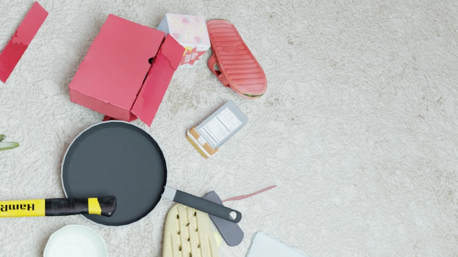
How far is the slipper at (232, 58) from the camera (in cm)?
131.1
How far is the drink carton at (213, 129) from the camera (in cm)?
124.2
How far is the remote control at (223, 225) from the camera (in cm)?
117.8
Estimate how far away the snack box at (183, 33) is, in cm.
126.6
